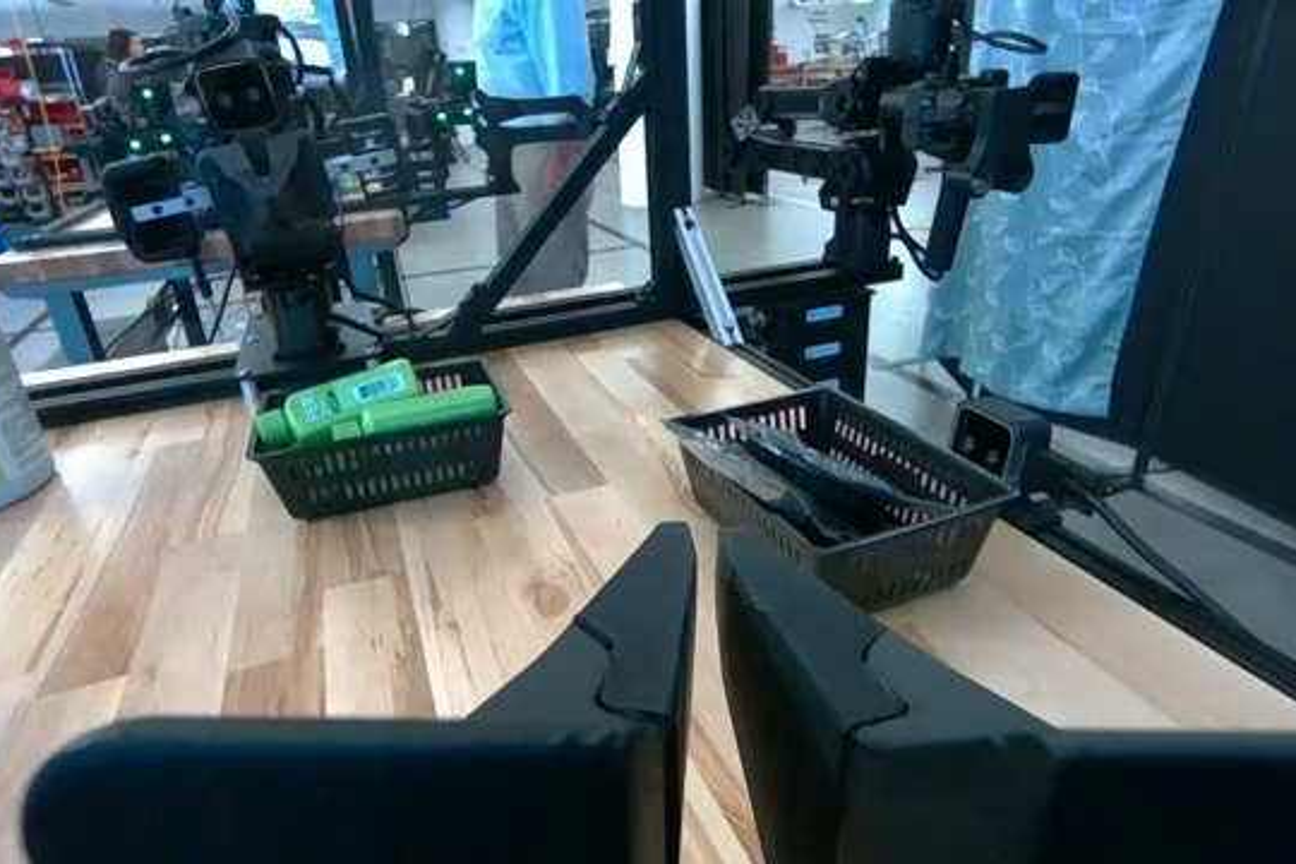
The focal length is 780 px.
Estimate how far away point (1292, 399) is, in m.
1.733
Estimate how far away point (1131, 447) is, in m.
2.163
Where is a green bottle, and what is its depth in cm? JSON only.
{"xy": [322, 406], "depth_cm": 48.0}
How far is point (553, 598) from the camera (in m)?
0.399
